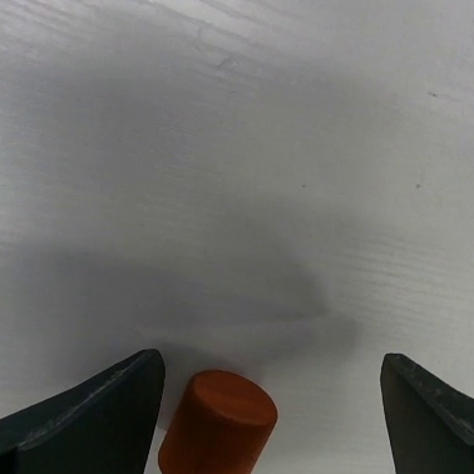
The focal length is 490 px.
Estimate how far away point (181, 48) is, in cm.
11.5
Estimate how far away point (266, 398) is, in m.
0.16
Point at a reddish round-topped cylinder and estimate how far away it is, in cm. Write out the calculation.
Location: (217, 434)
Edge pixels: (173, 417), (259, 456)
Apparent span = √((259 − 173)² + (456 − 417)²) = 94 px
Physical span ≈ 2.8 cm
Distance from the camera = focal length × physical span / apparent span = 490 × 2.8 / 94 = 14.6 cm
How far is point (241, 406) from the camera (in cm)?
14.4
